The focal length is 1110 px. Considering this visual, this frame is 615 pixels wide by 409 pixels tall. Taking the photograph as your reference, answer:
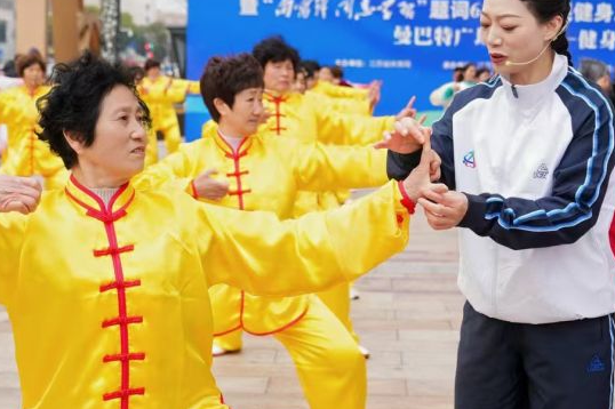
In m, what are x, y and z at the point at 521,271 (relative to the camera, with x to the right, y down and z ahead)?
(0.57, 0.18, 2.91)

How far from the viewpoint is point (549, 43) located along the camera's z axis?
297cm

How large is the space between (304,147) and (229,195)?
39cm

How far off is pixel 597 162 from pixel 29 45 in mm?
15287

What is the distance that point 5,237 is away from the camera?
2.83 m

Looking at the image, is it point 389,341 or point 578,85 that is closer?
point 578,85

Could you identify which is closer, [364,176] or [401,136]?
[401,136]

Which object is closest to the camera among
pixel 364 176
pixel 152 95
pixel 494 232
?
pixel 494 232

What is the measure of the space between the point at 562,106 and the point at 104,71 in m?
1.21

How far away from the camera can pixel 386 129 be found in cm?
636

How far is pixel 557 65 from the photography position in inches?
117

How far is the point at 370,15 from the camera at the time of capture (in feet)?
47.8

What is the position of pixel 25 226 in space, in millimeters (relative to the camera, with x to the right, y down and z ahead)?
(-720, 56, 2861)

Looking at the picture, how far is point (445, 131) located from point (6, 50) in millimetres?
67380

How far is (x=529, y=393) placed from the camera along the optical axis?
308cm

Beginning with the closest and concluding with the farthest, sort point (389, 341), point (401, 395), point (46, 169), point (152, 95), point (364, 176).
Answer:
1. point (364, 176)
2. point (401, 395)
3. point (389, 341)
4. point (46, 169)
5. point (152, 95)

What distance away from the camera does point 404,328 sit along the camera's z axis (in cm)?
716

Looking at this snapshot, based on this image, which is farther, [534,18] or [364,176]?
[364,176]

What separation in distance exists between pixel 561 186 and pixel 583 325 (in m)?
0.40

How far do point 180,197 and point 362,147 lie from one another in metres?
1.90

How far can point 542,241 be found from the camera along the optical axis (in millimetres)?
2753

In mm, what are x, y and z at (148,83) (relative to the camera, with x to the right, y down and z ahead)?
(-1986, -1505, 13824)

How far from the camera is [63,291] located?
277cm
